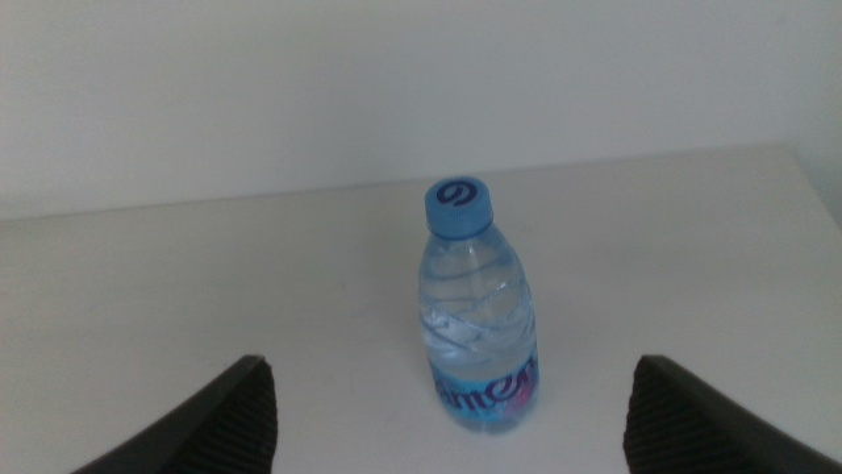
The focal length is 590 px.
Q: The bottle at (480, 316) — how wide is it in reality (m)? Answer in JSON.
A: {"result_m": 0.06}
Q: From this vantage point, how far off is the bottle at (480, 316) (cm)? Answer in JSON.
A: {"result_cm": 29}
